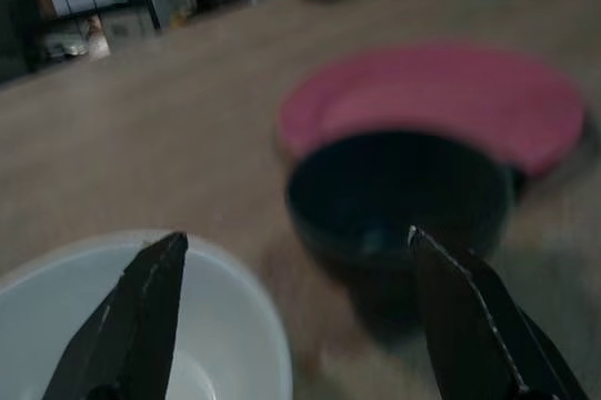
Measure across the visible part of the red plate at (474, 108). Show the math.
True span ≈ 21.2 cm
Opposite edges: (292, 95), (583, 116)
Apparent span = √((583 − 292)² + (116 − 95)²) = 292 px
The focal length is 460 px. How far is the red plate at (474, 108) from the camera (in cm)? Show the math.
Distance from the camera = focal length × true span / apparent span = 460 × 21.2 / 292 = 33.4 cm
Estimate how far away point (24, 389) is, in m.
0.197
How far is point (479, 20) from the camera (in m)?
0.501
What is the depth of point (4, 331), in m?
0.200
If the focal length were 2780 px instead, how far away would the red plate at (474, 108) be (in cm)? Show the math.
Distance from the camera = focal length × true span / apparent span = 2780 × 21.2 / 292 = 201.8 cm
